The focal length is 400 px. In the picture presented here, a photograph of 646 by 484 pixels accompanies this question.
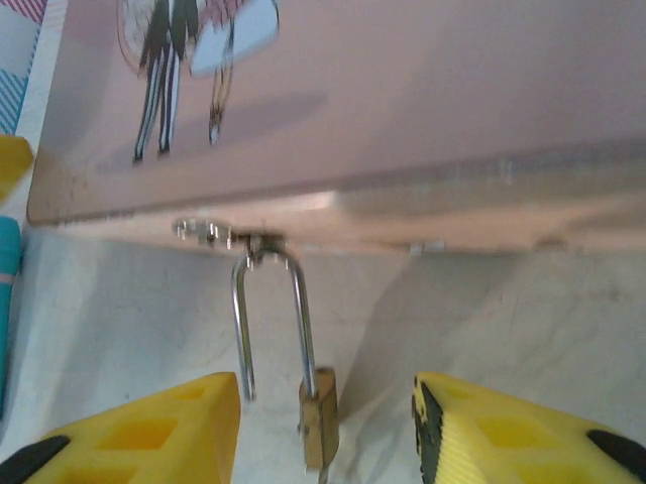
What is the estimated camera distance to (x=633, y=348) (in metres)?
0.112

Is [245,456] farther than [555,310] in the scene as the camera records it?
Yes

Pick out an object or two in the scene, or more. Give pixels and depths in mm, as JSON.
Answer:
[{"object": "clasp", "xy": [217, 232], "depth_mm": 107}, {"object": "padlock", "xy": [321, 433], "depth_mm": 139}]

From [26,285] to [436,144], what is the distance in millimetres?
457

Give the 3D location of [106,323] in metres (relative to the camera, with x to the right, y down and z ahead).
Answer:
(-0.155, 0.059, 0.289)

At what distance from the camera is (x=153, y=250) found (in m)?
0.267

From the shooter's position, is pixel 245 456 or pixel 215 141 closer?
pixel 215 141

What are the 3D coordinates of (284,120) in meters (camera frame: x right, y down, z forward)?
(-0.008, -0.027, 0.088)

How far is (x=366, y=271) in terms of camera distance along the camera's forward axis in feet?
0.549

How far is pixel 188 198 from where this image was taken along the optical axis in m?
0.105

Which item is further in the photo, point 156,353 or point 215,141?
point 156,353

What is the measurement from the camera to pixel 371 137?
0.074m

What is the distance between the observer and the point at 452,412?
2.77 inches

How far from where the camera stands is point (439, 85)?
0.067 meters

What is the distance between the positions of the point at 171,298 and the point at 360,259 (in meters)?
0.137

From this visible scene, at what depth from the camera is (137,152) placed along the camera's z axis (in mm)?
126

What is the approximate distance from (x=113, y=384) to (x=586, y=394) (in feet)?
0.895
